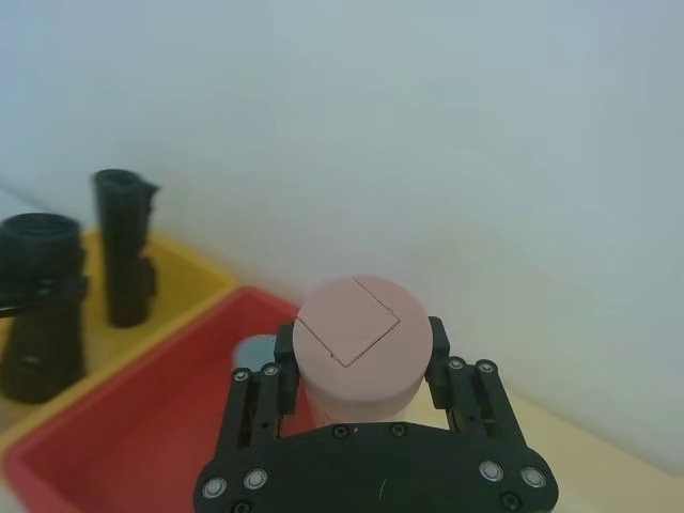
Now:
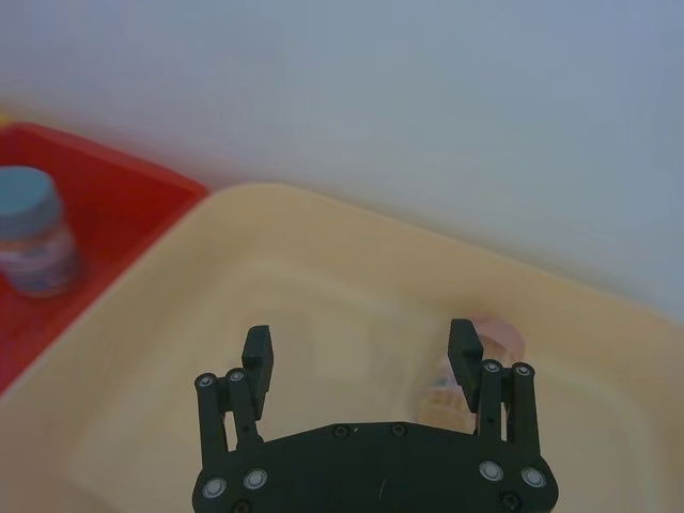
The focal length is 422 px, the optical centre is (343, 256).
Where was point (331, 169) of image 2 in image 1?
hidden
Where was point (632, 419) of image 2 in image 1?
out of view
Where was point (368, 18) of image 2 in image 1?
[554, 282]
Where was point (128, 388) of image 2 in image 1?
out of view
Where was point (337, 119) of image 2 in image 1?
[508, 335]
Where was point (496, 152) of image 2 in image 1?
[643, 386]
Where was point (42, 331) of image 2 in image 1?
hidden
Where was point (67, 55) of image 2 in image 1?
[288, 246]
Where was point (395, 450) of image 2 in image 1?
on the gripper
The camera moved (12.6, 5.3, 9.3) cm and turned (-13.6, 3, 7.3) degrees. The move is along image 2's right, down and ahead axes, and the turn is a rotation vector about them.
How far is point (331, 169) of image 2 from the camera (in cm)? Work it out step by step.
In image 1: hidden, so can't triangulate
Estimated depth ≈ 29.4 cm
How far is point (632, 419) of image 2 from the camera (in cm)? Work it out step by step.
In image 1: out of view, so can't triangulate
Estimated depth ≈ 27.3 cm
